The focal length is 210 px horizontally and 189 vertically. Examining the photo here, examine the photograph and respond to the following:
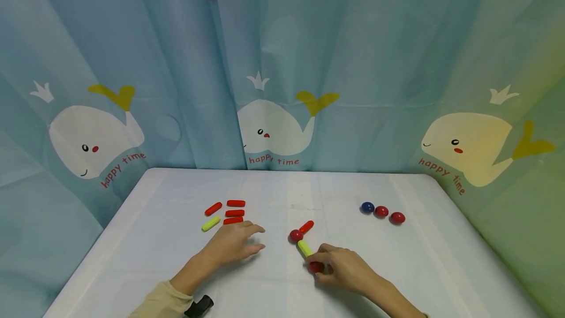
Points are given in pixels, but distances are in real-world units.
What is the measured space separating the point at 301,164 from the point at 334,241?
0.292 meters

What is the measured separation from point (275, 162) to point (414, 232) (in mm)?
450

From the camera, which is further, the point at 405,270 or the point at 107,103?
the point at 107,103

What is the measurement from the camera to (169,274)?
0.467m

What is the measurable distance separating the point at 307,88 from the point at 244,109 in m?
0.169

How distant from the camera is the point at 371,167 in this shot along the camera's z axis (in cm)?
75.5

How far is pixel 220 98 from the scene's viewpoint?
0.553 meters

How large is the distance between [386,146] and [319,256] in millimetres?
445

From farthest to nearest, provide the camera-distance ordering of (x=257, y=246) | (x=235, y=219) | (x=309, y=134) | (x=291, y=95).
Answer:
(x=309, y=134) → (x=235, y=219) → (x=291, y=95) → (x=257, y=246)

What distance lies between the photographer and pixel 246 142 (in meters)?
0.644

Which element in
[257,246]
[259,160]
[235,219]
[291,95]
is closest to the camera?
[257,246]

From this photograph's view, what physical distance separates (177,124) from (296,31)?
1.394 ft

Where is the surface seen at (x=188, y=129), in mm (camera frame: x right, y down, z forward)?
(-253, -99, 634)

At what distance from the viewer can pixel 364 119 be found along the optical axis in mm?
580

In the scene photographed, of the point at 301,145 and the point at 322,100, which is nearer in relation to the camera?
the point at 322,100

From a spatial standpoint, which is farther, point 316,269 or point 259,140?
point 259,140

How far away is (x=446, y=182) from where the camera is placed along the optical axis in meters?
0.705

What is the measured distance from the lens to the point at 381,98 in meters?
0.523

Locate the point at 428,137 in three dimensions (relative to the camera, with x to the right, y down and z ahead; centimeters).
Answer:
(50.1, -7.6, 66.9)

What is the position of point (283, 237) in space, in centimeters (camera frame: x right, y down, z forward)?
(2.9, 22.9, 54.8)

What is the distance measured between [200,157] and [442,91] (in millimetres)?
731

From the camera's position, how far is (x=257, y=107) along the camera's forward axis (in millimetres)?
555

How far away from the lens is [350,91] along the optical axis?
515mm
